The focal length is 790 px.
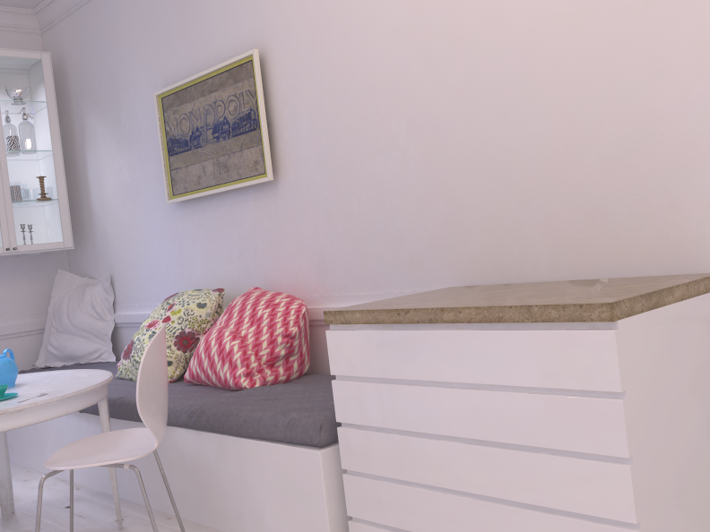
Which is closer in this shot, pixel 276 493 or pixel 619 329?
pixel 619 329

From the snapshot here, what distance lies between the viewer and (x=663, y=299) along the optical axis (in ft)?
6.65

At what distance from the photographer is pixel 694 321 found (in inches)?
84.1

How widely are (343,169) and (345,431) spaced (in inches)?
51.8

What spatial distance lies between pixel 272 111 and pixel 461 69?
116cm

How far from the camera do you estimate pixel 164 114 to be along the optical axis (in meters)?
4.41

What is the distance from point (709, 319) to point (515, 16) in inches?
48.8

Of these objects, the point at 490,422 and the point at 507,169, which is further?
the point at 507,169

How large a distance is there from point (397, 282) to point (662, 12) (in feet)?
4.81

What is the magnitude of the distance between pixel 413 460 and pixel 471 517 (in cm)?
24

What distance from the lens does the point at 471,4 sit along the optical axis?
2898 mm

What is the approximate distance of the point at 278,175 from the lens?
3829 millimetres

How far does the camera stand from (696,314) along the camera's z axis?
2148mm

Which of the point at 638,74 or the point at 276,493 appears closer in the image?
the point at 638,74

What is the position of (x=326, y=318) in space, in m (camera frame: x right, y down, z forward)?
(-0.09, 0.17, 2.60)

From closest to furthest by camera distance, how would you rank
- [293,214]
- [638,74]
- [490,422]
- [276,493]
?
[490,422] < [638,74] < [276,493] < [293,214]

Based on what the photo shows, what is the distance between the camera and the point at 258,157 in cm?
382

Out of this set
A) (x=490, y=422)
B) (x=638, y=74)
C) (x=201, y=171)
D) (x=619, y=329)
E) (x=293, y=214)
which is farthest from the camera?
(x=201, y=171)

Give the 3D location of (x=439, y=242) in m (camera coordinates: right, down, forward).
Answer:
(0.33, -0.09, 3.13)

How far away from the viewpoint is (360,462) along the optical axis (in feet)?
8.37

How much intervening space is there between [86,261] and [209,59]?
1993mm

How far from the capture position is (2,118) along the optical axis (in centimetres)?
501

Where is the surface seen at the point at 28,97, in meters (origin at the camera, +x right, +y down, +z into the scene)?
(-2.11, -1.09, 5.13)
